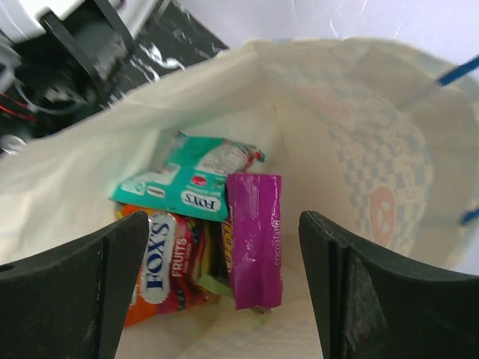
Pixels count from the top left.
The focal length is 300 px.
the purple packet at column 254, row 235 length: 0.128m
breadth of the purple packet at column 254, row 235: 0.047m
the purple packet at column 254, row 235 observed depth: 0.281m
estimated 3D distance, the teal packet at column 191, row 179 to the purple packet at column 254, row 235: 0.095m
